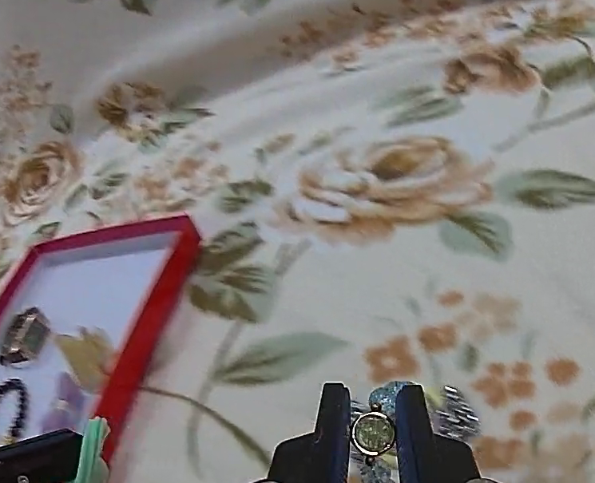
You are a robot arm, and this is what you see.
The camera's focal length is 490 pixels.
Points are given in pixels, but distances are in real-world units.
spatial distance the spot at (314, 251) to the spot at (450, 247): 90 mm
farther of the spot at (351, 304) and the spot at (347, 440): the spot at (351, 304)
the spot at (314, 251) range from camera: 319 mm
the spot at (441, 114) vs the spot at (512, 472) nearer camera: the spot at (512, 472)
